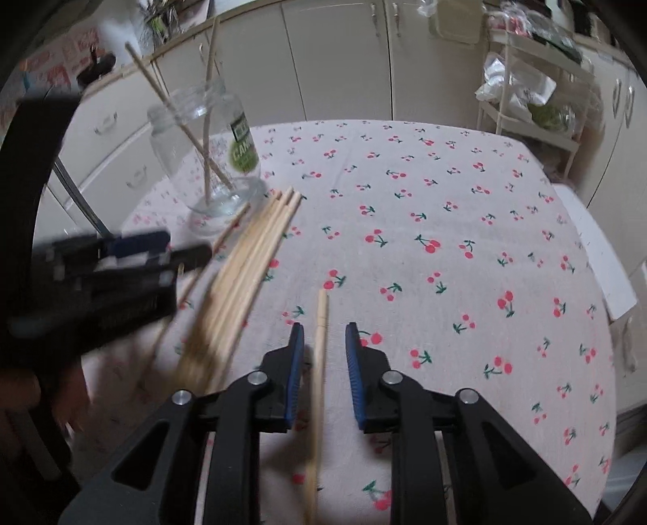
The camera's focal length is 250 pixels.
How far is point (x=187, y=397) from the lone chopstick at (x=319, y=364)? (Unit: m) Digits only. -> 0.074
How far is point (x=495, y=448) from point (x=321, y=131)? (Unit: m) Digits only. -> 0.325
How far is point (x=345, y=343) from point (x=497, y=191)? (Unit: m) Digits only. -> 0.187
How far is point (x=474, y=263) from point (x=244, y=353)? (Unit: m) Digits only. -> 0.153
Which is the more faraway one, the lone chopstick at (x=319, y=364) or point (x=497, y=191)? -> point (x=497, y=191)
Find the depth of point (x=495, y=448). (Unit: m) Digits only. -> 0.043
